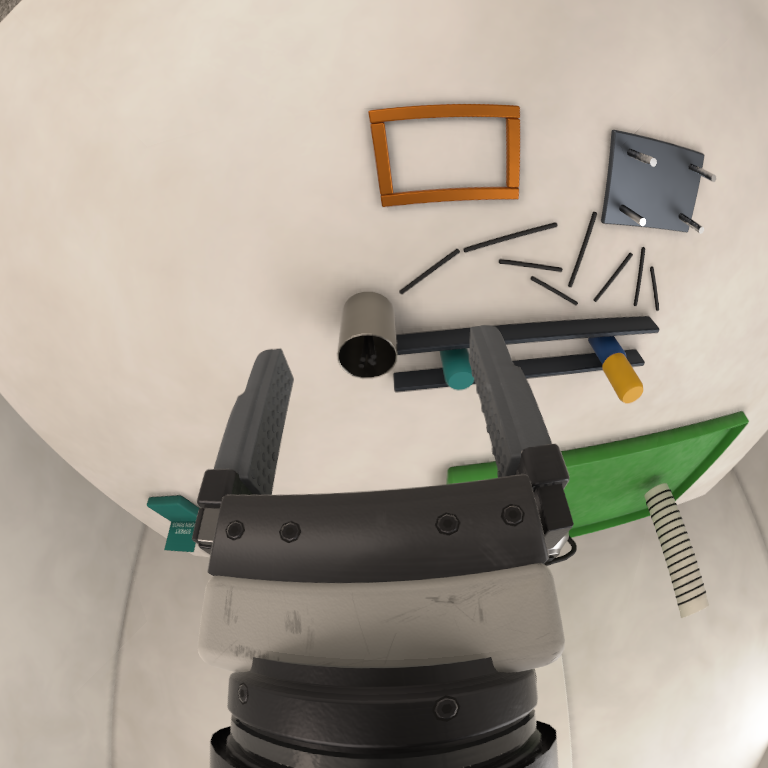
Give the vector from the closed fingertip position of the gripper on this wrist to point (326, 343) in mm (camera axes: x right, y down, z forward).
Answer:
(-77, -44, 347)

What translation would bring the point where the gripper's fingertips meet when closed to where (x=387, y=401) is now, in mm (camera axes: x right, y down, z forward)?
(8, 40, 437)

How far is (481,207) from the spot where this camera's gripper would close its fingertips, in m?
0.300

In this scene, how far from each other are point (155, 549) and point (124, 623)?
535mm

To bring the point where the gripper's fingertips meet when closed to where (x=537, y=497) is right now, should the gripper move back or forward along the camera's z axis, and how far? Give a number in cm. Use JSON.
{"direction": "back", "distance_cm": 5.5}

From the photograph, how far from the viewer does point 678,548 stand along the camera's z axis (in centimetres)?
67.6

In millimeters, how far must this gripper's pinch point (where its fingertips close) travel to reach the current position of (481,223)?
303

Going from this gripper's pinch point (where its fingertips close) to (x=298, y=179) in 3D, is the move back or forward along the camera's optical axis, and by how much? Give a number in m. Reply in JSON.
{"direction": "forward", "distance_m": 0.185}

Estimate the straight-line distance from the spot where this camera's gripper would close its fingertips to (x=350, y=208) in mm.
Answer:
278

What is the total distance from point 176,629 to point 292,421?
1.710 meters

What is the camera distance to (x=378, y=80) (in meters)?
0.243

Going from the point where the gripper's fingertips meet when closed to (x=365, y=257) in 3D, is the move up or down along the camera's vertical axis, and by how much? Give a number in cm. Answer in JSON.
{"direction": "up", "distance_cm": 13.4}

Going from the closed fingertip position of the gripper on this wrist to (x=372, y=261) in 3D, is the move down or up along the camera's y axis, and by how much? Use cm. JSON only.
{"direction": "up", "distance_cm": 13.1}

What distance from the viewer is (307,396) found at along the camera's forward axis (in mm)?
554

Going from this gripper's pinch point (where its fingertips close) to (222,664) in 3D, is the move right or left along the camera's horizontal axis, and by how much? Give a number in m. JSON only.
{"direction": "left", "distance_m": 0.028}

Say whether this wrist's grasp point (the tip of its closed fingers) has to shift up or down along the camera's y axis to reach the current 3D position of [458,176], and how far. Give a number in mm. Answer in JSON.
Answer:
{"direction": "up", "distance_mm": 205}

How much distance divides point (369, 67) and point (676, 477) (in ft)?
4.530

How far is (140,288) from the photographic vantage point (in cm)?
39.1

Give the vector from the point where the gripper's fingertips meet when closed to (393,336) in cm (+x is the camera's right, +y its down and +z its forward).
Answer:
(1.3, -4.1, 25.2)

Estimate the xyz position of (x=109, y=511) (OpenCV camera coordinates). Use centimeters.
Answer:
(-157.3, 73.1, 148.7)
